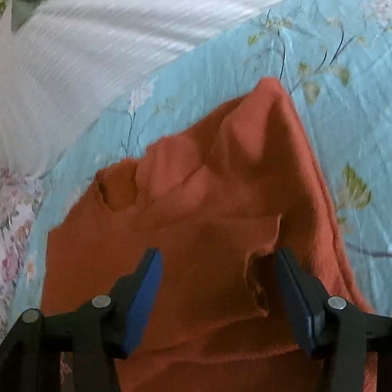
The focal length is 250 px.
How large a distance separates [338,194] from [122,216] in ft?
0.83

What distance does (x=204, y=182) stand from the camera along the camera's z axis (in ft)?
0.78

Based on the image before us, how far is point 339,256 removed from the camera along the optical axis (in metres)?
0.12

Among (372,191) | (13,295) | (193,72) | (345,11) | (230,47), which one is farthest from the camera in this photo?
(13,295)

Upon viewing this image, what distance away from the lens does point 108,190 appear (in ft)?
1.13

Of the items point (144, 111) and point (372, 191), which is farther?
point (144, 111)

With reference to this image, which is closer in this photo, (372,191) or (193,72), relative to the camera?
(372,191)

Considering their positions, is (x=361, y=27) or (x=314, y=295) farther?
(x=361, y=27)

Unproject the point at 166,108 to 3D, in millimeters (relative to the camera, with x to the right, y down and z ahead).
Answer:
(-45, -129, 357)

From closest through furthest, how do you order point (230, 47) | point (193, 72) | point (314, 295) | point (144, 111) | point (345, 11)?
point (314, 295)
point (345, 11)
point (230, 47)
point (193, 72)
point (144, 111)

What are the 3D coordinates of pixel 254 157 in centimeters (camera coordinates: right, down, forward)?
(4.6, -3.0, 19.6)

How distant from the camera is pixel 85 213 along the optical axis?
38.2cm

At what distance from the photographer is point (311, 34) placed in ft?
0.70

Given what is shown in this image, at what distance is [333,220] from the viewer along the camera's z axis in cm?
13.0

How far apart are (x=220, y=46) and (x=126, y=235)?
29.6cm

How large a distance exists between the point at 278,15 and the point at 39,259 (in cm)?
65.5

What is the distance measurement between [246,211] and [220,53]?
0.839 ft

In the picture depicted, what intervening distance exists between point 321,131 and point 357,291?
0.384ft

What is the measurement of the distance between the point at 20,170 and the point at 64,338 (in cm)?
78.9

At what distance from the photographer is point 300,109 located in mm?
187

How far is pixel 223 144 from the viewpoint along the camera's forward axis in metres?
0.22

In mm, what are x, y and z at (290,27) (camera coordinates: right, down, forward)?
(112, -206, 241)

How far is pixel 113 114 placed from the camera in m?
0.45
